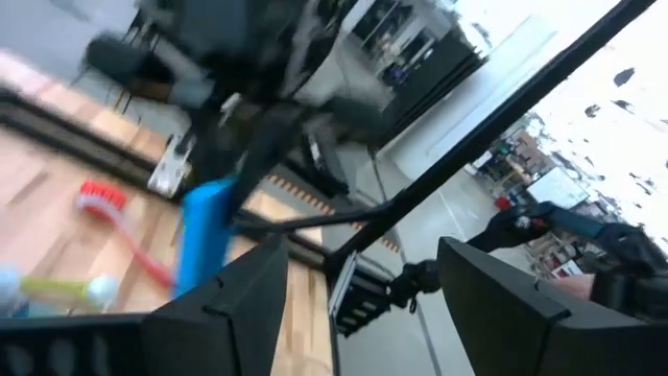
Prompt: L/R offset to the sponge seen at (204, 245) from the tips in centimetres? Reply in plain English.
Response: The lateral move that lines the hand up with the sponge seen at (204, 245) is 9 centimetres to the left.

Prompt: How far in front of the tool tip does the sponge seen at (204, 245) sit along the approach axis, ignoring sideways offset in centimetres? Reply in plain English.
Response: To be level with the sponge seen at (204, 245), the gripper must still advance 8 centimetres.

